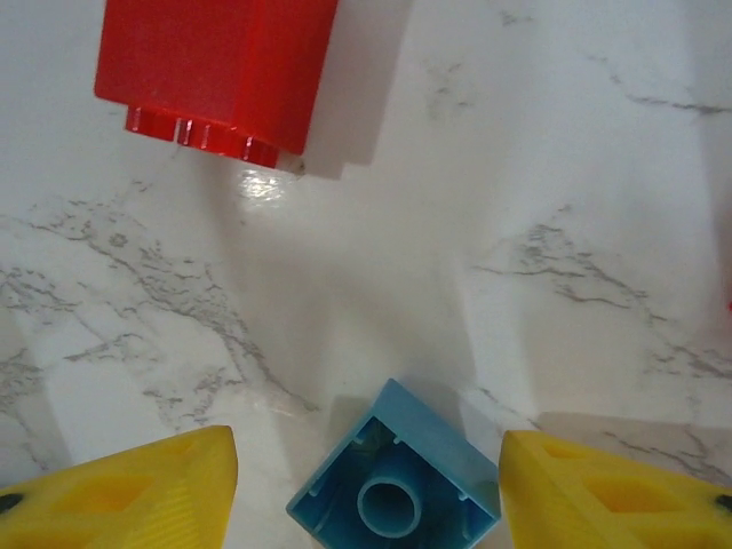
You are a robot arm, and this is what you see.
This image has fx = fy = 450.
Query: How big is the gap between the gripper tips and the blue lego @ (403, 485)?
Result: Roughly 1.2 cm.
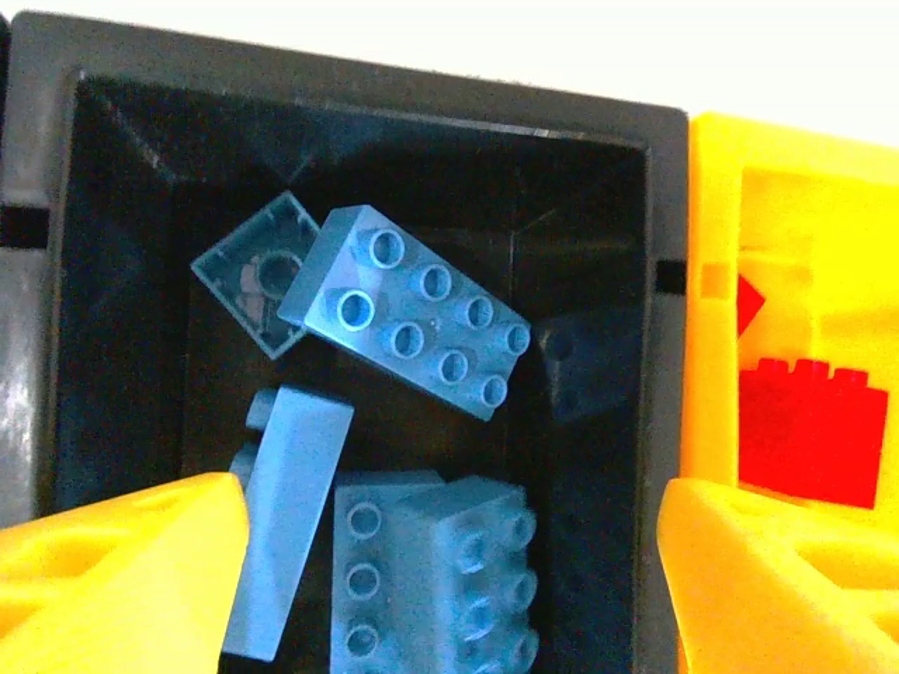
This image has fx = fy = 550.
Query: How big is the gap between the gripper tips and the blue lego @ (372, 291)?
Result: Roughly 5.6 cm.
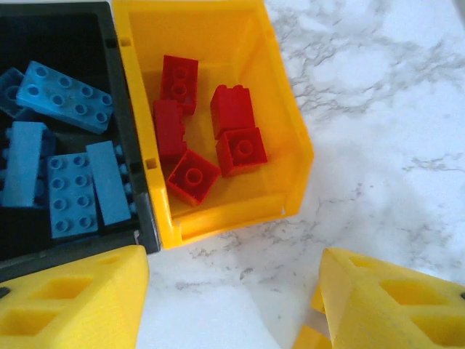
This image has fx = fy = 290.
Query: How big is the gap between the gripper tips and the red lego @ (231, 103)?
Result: Roughly 18.4 cm.
